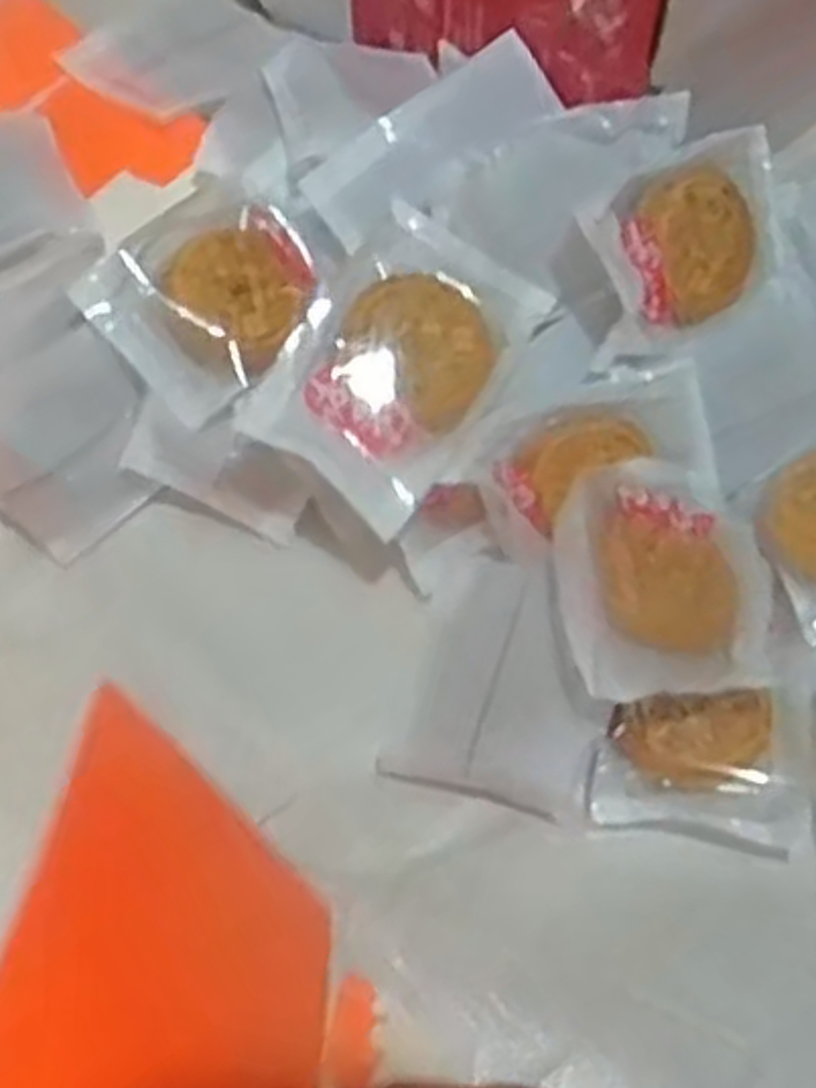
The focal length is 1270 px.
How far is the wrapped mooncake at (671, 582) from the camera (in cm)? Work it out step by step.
Opposite edges: (640, 459), (640, 700)
Actual size ~ 10.4 cm
Size in pixels = 700 - 459 = 241 px
Depth = focal length * actual size / size in pixels = 1270 * 10.4 / 241 = 54.8 cm
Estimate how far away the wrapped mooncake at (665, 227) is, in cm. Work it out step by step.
Opposite edges: (683, 146), (682, 345)
Actual size ~ 9.3 cm
Size in pixels = sqrt((683 - 682)**2 + (345 - 146)**2) = 199 px
Depth = focal length * actual size / size in pixels = 1270 * 9.3 / 199 = 59.4 cm
